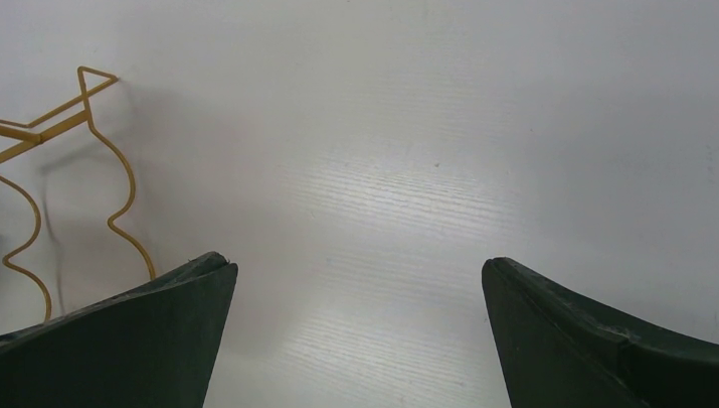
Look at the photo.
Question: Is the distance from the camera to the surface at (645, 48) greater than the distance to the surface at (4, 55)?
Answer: no

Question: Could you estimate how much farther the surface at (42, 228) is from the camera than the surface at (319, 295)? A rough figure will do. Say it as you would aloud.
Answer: twelve centimetres

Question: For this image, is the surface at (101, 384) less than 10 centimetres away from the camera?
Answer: yes

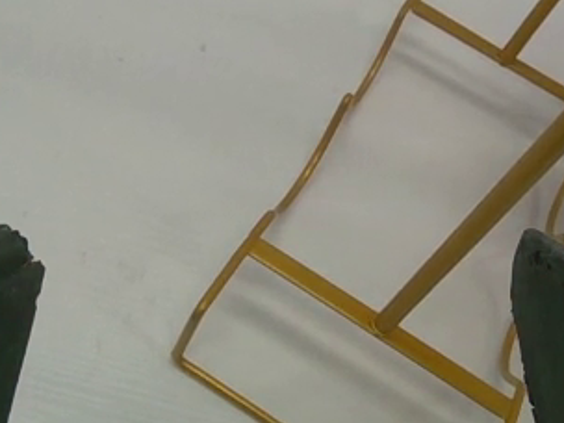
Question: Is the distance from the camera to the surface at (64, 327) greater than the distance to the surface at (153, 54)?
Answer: no

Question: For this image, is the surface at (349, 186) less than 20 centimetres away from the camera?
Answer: no

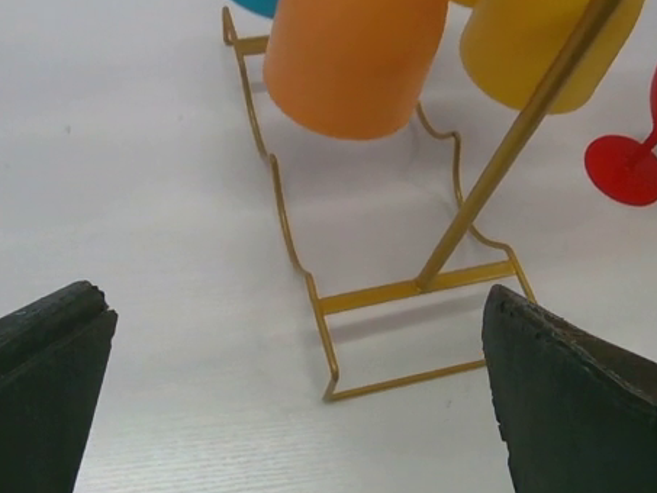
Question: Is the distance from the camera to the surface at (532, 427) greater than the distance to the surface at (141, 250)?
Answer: no

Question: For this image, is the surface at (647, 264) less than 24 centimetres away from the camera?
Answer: no

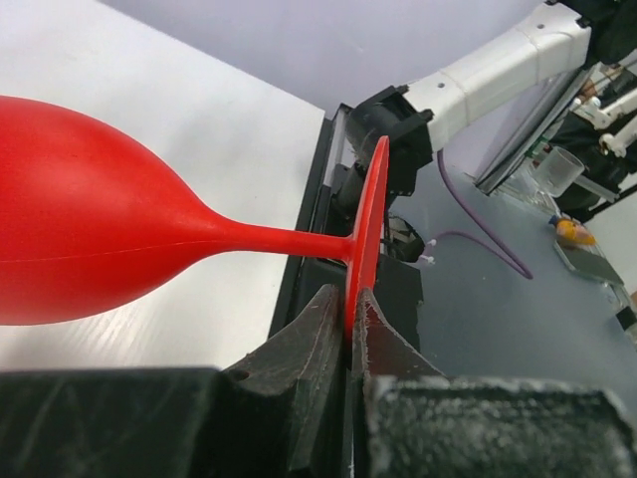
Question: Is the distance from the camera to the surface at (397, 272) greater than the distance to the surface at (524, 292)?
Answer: no

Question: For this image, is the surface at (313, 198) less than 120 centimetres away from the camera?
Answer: yes

